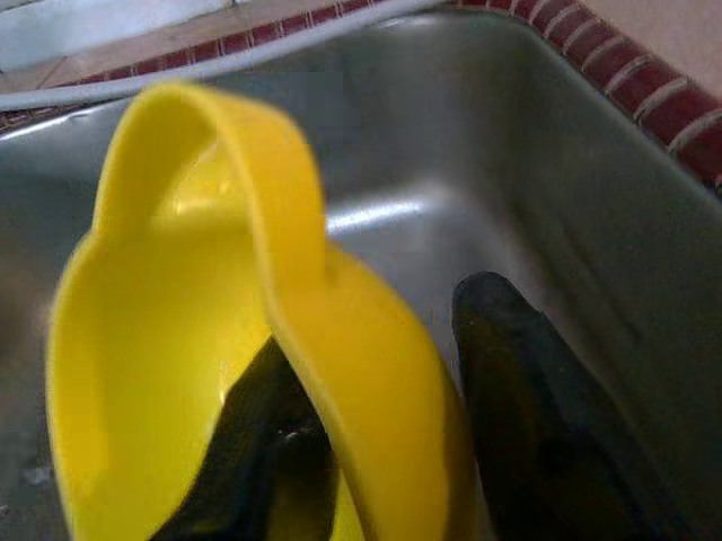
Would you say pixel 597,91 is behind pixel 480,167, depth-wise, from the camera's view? No
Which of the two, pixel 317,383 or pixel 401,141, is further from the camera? Pixel 401,141
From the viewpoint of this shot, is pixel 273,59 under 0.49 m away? Yes
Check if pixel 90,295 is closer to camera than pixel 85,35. Yes
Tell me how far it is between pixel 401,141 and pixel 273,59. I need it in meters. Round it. 0.09 m
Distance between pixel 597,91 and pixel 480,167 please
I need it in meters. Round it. 0.11 m
